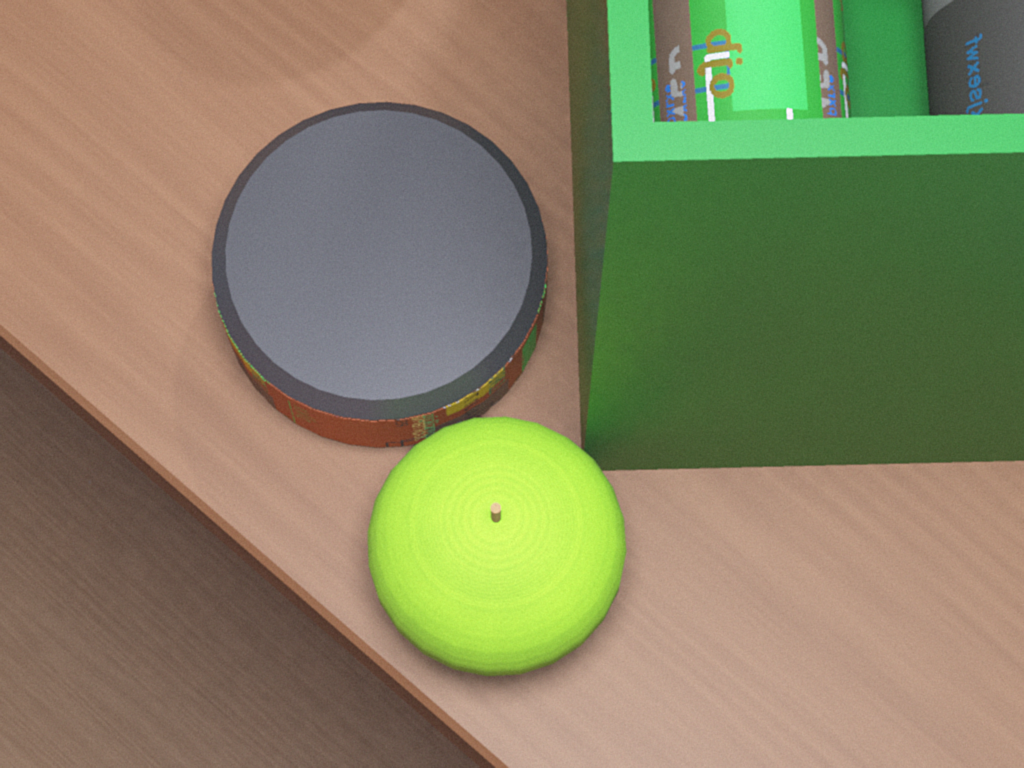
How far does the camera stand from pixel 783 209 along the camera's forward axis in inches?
19.09

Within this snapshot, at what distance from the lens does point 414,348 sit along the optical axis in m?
0.643

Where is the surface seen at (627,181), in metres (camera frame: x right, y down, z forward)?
(0.021, -0.037, 0.469)

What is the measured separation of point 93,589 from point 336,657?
125 millimetres

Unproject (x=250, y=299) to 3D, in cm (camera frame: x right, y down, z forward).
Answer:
(-6.5, -2.1, 64.6)

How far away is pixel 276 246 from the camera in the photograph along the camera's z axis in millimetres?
650

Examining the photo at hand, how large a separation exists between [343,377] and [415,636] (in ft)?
0.222

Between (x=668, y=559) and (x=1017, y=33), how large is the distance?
0.158 m

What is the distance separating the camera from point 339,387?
64.0 centimetres

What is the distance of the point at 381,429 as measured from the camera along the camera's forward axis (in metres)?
0.650

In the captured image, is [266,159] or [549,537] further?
[266,159]

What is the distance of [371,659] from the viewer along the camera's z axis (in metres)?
0.659

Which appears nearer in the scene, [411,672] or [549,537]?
[549,537]

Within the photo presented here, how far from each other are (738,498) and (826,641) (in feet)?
0.141

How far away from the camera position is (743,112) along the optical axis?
63.2 cm

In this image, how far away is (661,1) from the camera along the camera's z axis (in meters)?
0.646
